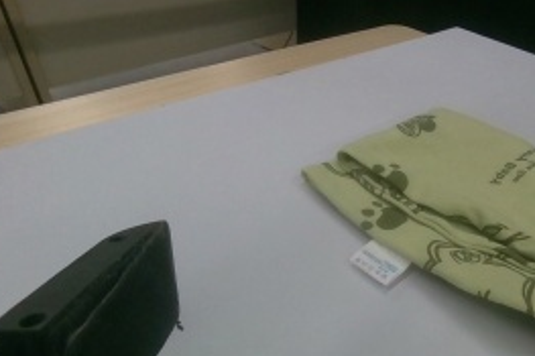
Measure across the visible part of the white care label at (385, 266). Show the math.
Actual size ≈ 2.6 cm
Endpoints: (360, 249), (400, 276)
Size in pixels = √((400 − 360)² + (276 − 249)²) = 48 px
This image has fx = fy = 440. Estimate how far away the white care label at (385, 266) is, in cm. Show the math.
Depth = focal length × actual size ÷ size in pixels = 440 × 2.6 ÷ 48 = 23.8 cm
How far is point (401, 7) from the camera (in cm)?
103.7
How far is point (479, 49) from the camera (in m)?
0.491
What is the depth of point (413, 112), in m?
0.370
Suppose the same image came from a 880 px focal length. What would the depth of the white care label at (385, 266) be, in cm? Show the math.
Depth = focal length × actual size ÷ size in pixels = 880 × 2.6 ÷ 48 = 47.7 cm
